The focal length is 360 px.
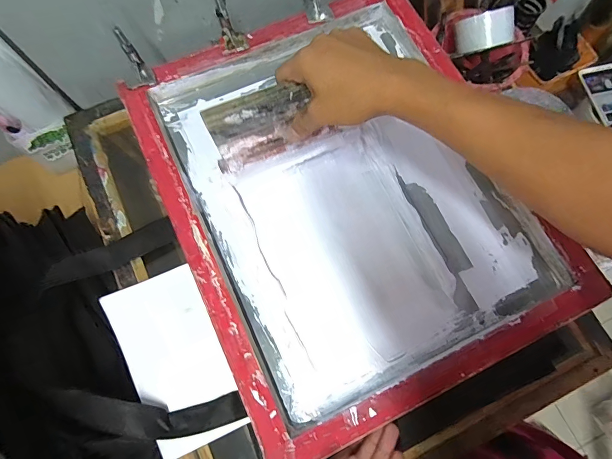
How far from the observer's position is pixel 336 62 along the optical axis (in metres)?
0.32

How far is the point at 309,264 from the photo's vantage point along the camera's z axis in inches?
17.02

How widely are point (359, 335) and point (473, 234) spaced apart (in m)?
0.19

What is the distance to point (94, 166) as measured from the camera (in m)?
0.50

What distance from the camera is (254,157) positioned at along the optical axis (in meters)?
0.41

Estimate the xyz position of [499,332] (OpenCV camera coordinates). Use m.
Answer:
(0.207, 0.110, 0.361)

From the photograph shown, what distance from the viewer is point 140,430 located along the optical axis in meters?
0.37

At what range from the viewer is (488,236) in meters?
0.43

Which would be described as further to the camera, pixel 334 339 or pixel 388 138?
pixel 388 138

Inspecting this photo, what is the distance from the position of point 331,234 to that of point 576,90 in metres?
0.57

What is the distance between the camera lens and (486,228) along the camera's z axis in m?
0.43

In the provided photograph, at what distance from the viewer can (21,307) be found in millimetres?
430

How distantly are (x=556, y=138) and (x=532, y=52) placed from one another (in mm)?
558

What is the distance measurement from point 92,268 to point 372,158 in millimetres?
360

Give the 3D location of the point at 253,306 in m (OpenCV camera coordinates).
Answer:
(-0.059, 0.090, 0.420)

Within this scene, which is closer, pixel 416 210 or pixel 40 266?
pixel 416 210

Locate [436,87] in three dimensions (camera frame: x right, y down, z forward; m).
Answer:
(0.105, -0.112, 0.284)

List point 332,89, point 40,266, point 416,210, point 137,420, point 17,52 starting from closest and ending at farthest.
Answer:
1. point 332,89
2. point 137,420
3. point 416,210
4. point 40,266
5. point 17,52

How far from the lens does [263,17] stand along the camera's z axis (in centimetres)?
64.9

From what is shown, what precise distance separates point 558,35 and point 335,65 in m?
0.54

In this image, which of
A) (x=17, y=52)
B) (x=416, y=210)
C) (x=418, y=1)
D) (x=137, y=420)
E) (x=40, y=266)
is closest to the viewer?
(x=137, y=420)

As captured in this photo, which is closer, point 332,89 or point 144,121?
point 332,89

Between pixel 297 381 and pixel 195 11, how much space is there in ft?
1.84
